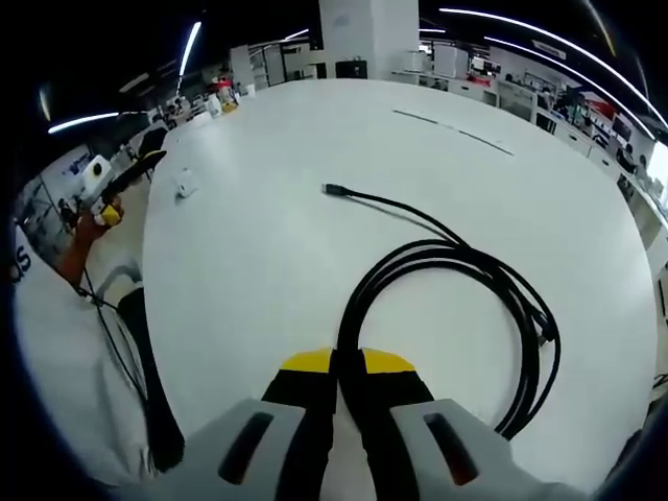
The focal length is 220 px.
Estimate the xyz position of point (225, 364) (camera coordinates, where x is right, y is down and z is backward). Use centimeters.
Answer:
(-8.4, 7.7, -12.2)

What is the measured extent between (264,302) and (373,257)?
0.090 m

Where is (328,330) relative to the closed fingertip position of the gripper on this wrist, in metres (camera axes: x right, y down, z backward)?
(-0.023, -0.006, -0.010)

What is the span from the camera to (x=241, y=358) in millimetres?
125

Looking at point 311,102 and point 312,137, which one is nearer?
point 312,137

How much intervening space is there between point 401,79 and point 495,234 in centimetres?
308.6

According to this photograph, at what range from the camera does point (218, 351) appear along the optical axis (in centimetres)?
12.8

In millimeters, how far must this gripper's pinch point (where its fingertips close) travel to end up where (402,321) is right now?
29

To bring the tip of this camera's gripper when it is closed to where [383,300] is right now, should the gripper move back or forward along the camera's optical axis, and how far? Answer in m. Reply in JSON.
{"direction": "forward", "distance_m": 0.021}

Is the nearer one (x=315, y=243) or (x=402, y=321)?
(x=402, y=321)

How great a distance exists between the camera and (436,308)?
14.0cm

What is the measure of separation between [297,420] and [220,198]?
0.279 meters

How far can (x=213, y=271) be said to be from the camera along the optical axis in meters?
0.174

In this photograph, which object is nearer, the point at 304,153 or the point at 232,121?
the point at 304,153

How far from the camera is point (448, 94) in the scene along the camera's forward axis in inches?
27.61

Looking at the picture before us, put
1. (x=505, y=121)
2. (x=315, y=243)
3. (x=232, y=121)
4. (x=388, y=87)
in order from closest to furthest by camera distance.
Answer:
(x=315, y=243), (x=505, y=121), (x=232, y=121), (x=388, y=87)

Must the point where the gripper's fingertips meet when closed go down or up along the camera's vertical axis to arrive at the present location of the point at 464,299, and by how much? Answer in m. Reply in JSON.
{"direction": "up", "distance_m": 0.023}

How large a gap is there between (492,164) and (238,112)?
92.8 cm

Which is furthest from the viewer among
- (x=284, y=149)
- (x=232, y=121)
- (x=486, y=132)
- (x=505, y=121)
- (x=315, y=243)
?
(x=232, y=121)

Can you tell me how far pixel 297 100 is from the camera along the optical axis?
64.0 cm

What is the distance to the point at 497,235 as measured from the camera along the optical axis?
177mm

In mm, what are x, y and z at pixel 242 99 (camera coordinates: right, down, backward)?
(-671, -994, -1040)

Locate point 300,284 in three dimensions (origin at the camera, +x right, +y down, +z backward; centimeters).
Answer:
(-3.5, 2.3, -16.1)

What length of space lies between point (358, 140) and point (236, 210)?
0.221 m

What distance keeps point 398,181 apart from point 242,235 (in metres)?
0.179

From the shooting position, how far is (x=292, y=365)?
3.42 inches

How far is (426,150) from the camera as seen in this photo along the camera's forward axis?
291 mm
